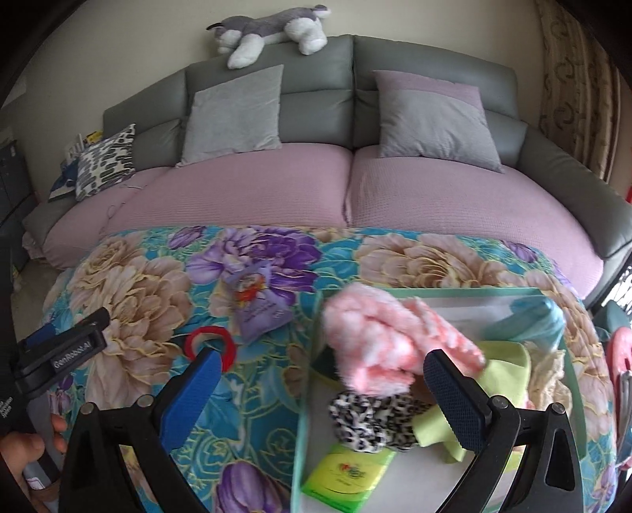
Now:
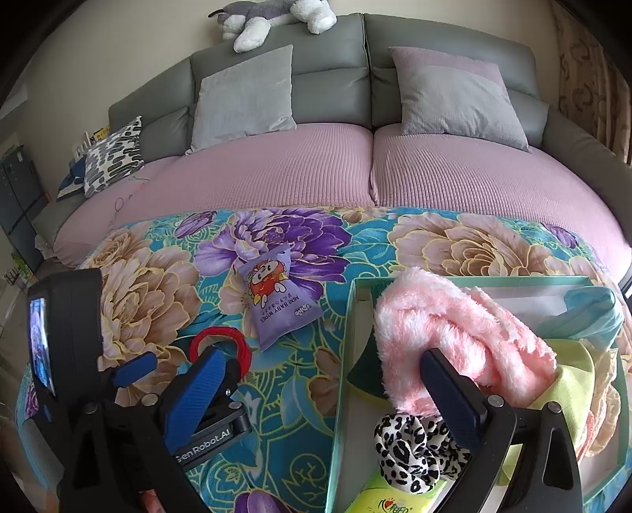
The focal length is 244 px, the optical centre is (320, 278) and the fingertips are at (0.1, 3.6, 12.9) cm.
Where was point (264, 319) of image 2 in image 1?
[247, 321]
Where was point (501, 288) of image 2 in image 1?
[449, 298]
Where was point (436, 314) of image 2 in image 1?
[367, 315]
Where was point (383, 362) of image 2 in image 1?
[333, 349]
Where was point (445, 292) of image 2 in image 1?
[374, 298]
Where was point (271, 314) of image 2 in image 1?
[253, 317]
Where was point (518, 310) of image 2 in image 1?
[465, 317]
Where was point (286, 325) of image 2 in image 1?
[266, 326]
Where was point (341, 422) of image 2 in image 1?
[307, 403]
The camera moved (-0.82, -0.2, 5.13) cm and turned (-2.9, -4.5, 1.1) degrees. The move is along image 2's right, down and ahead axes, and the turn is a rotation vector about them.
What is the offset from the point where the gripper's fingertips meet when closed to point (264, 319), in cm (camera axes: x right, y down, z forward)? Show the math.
In image 1: (247, 321)
Lens distortion: small
Without the rotation = (247, 321) rotated by (2.9, 4.5, -1.1) degrees = (269, 309)
Shift in y = 309 − 319 = -10 px
Pixels from centre = 309 − 278 = 31 px
Depth = (focal length × move down − pixels from centre × move ahead) ÷ shift = (244 × (-0.2) − 31 × 5.13) ÷ (-10) = (-48.8 − 159.03) ÷ (-10) = -207.83 ÷ (-10) = 20.8 cm
Right of the camera ≈ -4.9 cm
Down from the camera ≈ 3.6 cm
From the fingertips = (right, down, depth) − fingertips = (-4.9, 3.6, 20.8) − (0.1, 3.6, 12.9) = (-5.0, 0.0, 7.9) cm
Would closing now pinch that exact spot? no
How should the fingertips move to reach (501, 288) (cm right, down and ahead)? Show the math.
In image 1: (449, 298)
Lens distortion: too large to triangulate
Estimated depth ≈ 18.5 cm
Right of the camera ≈ 17.3 cm
Down from the camera ≈ 1.0 cm
From the fingertips = (right, down, depth) − fingertips = (17.3, 1.0, 18.5) − (0.1, 3.6, 12.9) = (17.2, -2.6, 5.6) cm
Would closing now pinch that exact spot? no
